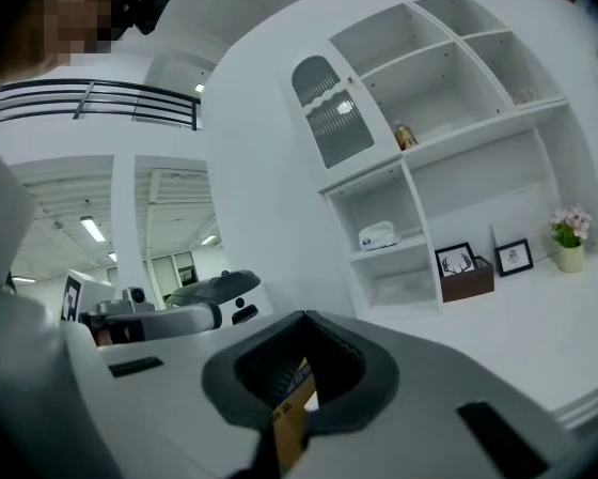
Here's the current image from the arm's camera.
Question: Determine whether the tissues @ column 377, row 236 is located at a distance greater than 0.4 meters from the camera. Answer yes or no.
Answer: yes

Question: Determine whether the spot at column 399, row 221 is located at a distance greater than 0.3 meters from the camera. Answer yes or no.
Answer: yes

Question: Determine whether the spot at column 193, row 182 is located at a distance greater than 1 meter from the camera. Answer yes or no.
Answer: yes

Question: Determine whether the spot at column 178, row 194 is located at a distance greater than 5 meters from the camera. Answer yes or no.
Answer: no

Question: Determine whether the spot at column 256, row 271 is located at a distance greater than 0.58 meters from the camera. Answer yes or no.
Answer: yes

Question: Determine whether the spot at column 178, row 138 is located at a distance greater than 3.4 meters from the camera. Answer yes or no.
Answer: no

